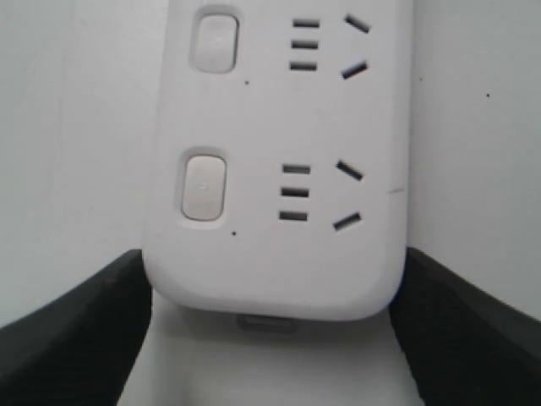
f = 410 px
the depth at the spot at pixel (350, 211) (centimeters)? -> 10.6 centimeters
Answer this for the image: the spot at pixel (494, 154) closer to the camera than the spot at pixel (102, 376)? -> nope
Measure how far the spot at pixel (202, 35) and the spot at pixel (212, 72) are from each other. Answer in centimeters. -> 1.2 centimeters
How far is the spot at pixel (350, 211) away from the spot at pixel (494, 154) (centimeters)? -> 6.8 centimeters
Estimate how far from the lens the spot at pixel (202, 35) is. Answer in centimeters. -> 11.7 centimeters
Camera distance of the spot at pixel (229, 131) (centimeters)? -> 11.0 centimeters
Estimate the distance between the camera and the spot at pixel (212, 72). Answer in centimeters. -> 11.3 centimeters
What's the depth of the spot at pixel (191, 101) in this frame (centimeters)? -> 11.2 centimeters
